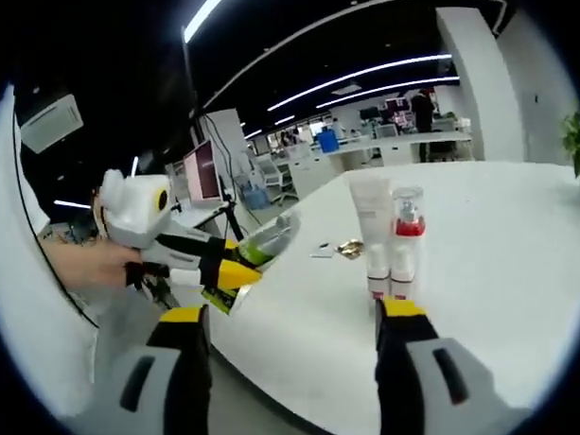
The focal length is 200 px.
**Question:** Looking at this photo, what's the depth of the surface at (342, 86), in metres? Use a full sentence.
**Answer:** The surface at (342, 86) sits 4.45 metres from the camera.

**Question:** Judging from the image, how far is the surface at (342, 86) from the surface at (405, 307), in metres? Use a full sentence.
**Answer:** The surface at (342, 86) and the surface at (405, 307) are 5.86 metres apart.

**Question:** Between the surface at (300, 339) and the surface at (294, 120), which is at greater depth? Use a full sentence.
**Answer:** For the surface at (300, 339) versus the surface at (294, 120), the deeper object is the surface at (294, 120).

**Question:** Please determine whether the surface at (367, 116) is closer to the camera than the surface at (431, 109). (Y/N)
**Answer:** N

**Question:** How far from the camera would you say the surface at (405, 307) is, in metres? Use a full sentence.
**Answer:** The camera is separated from the surface at (405, 307) by 0.08 metres.

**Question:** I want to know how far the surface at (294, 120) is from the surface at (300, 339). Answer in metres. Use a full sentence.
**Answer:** The Euclidean distance from the surface at (294, 120) to the surface at (300, 339) measures 5.59 metres.

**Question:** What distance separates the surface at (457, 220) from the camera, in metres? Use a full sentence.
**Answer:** The depth at the surface at (457, 220) is 0.36 metres.

